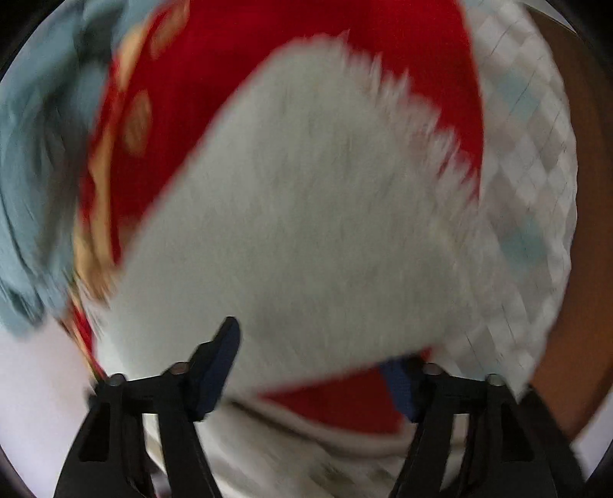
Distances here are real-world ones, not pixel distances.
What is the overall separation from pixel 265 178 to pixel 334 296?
7.8 cm

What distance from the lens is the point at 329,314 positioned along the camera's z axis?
12.9 centimetres

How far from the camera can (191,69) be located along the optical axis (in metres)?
0.151

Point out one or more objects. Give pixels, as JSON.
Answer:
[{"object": "red blanket", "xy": [238, 69]}, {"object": "blue-grey quilt", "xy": [34, 153]}]

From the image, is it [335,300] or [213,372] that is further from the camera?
[335,300]

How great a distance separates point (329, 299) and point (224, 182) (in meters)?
0.100

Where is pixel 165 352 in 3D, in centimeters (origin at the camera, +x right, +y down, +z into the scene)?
(-15.1, 10.3, 20.0)

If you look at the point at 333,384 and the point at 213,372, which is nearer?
the point at 213,372

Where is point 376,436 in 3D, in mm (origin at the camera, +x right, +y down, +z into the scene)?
(56, 149, 144)

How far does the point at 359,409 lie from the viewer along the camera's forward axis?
5.82 inches

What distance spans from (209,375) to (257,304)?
0.239 feet

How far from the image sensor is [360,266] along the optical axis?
0.119 meters

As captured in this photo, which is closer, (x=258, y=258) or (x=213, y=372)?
(x=213, y=372)

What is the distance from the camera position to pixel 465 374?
13.7 centimetres

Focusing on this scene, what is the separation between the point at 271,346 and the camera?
0.147 metres

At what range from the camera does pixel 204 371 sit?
73 millimetres

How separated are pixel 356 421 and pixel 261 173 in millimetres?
192

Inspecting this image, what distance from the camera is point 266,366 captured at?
15.1cm
